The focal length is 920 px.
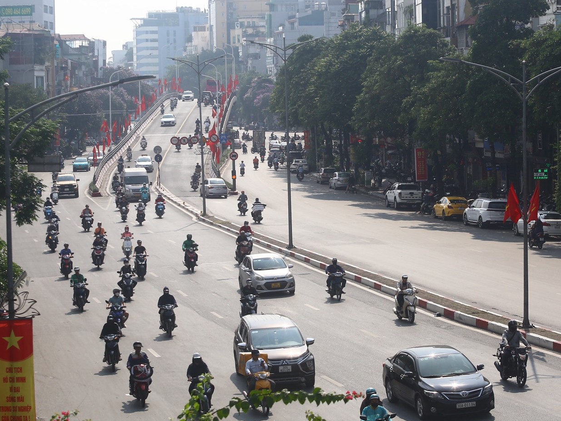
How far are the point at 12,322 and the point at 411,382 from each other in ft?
26.3

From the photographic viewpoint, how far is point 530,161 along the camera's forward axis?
195 feet

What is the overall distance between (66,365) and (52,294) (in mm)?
11617

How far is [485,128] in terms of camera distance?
50305mm

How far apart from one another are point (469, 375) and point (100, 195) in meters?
59.9

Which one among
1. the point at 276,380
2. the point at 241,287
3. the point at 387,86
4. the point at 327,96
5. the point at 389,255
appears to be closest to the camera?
the point at 276,380

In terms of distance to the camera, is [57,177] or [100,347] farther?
[57,177]

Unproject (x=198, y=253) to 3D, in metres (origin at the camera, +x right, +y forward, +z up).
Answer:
(-3.91, 43.71, -2.07)

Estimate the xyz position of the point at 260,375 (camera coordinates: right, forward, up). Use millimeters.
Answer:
(-423, 19126, -3449)

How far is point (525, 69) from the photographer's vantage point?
2706 cm

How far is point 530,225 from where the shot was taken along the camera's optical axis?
139 feet

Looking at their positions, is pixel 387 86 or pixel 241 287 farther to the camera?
pixel 387 86

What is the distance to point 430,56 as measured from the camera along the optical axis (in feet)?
204

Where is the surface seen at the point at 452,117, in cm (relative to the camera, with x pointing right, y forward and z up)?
(1019, 5428, 552)

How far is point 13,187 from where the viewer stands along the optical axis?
31780mm

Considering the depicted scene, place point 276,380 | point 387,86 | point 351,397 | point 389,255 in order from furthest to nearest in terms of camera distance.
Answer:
1. point 387,86
2. point 389,255
3. point 276,380
4. point 351,397

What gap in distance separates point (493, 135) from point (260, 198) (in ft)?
72.1

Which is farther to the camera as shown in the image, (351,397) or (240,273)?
(240,273)

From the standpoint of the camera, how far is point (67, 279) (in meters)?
38.8

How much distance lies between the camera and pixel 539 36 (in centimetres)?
4626

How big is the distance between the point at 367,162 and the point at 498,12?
26.1 meters

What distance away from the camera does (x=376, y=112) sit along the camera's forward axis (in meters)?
65.1

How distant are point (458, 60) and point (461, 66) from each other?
24.8m
